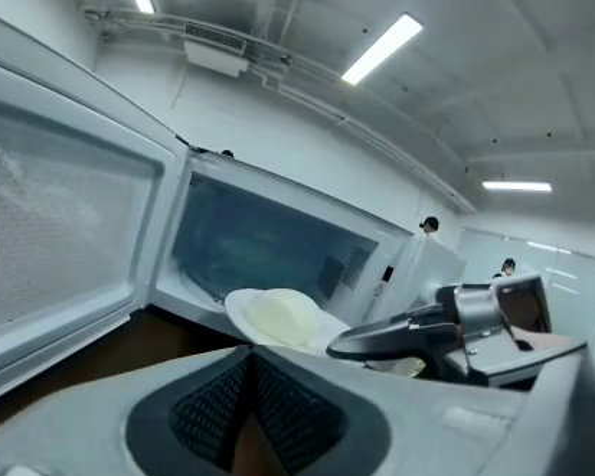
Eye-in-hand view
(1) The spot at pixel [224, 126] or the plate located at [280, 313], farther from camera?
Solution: The spot at pixel [224, 126]
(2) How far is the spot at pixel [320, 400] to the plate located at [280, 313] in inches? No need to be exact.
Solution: 6in
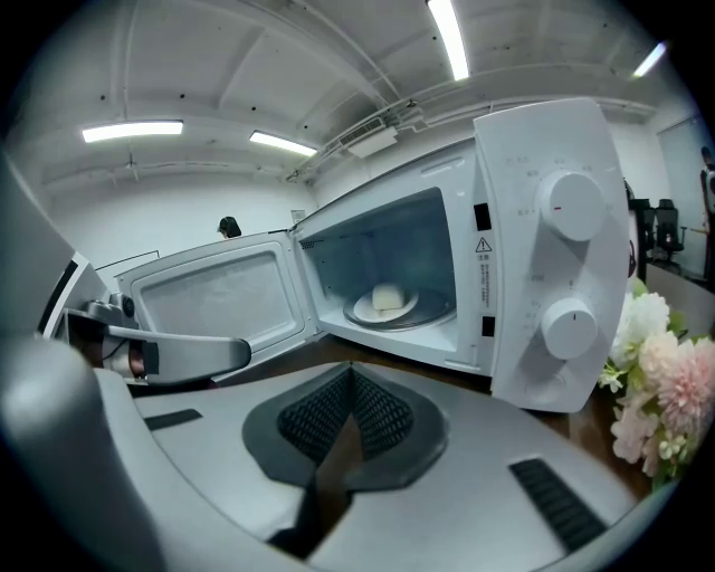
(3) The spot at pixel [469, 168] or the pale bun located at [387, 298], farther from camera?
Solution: The pale bun located at [387, 298]
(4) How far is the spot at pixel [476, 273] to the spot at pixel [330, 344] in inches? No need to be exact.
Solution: 12in
